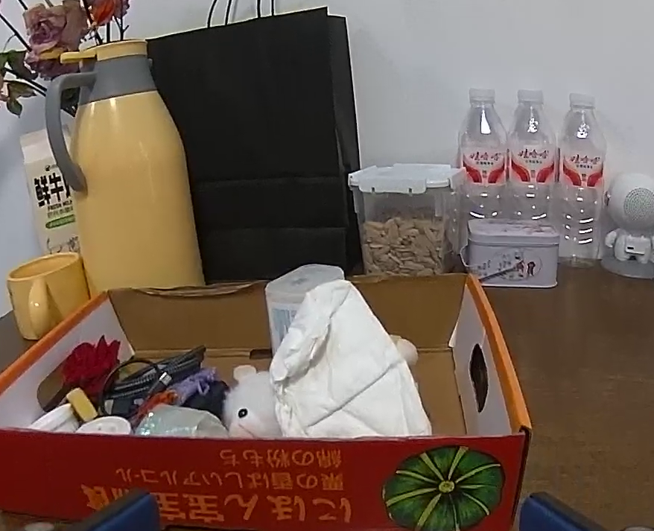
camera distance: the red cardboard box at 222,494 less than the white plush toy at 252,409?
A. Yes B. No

A

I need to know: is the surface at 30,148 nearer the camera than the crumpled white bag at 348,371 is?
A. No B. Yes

A

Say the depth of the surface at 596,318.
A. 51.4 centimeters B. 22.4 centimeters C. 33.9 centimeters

A

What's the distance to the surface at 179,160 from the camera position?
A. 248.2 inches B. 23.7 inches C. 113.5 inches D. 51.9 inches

B

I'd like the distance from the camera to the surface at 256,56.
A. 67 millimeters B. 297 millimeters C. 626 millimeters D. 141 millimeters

C

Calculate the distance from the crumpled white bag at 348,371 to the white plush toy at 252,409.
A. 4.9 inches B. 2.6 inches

B

